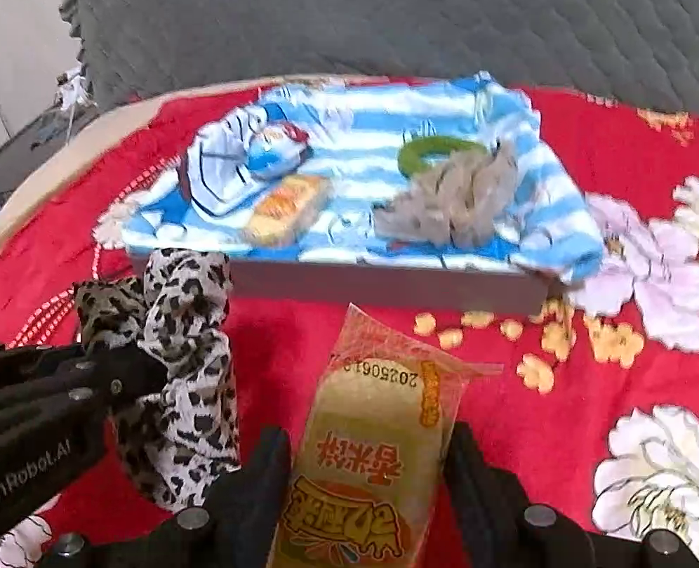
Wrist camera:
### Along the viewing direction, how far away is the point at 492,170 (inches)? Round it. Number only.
10

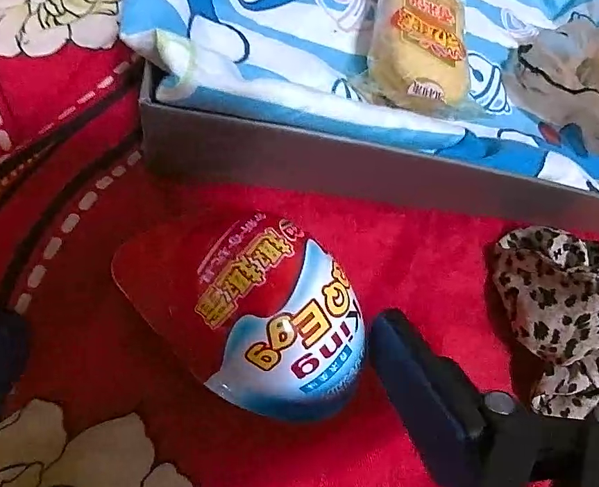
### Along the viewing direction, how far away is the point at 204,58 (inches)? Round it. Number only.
4

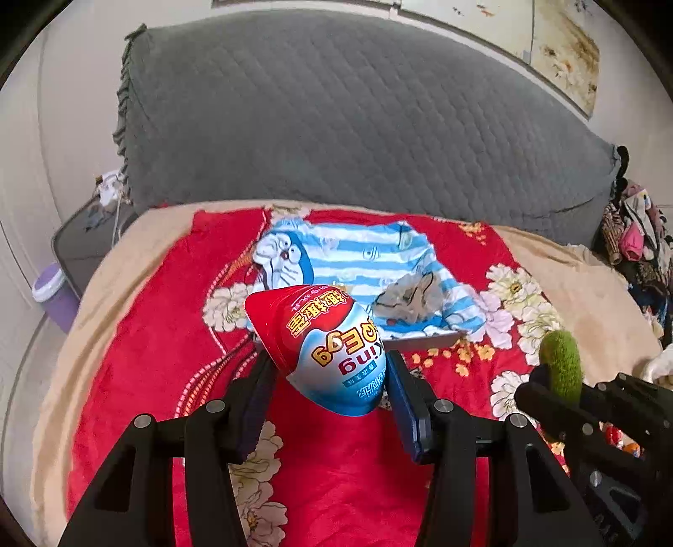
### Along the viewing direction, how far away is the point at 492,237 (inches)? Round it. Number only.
23

